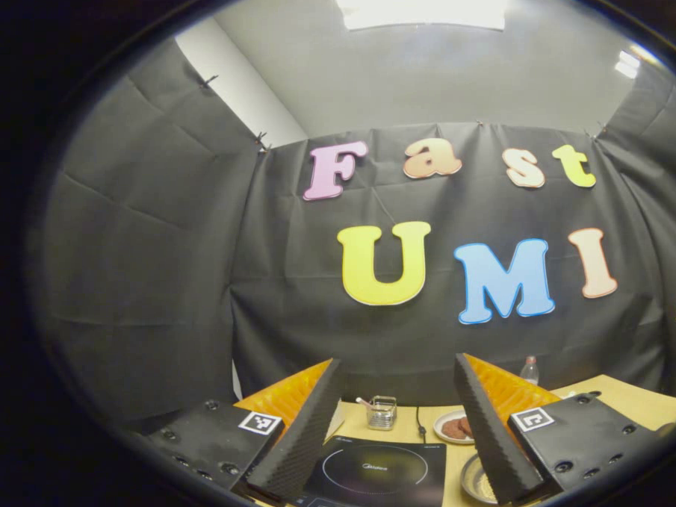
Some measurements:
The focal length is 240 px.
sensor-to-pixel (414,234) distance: 84.9 centimetres
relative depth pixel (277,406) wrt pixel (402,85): -170.9 centimetres
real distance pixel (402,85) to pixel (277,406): 271.8 centimetres
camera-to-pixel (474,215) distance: 79.8 centimetres
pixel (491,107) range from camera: 167.8 centimetres
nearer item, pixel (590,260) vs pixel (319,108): pixel (590,260)
